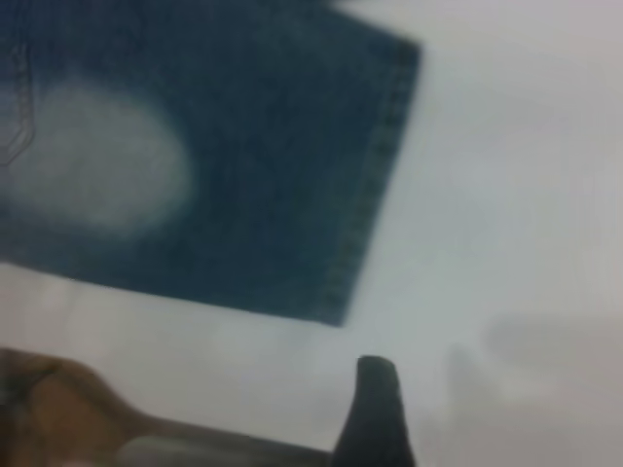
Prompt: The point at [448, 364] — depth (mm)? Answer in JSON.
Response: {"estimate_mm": 118}

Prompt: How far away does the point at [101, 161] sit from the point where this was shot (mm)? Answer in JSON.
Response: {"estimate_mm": 401}

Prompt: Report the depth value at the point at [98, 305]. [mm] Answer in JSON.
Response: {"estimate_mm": 386}

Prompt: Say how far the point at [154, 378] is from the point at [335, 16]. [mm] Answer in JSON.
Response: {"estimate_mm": 261}

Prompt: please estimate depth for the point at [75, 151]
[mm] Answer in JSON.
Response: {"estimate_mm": 405}

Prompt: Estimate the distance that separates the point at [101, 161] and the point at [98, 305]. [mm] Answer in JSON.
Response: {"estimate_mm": 97}

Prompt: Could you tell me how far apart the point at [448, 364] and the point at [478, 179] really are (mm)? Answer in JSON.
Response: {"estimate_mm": 262}

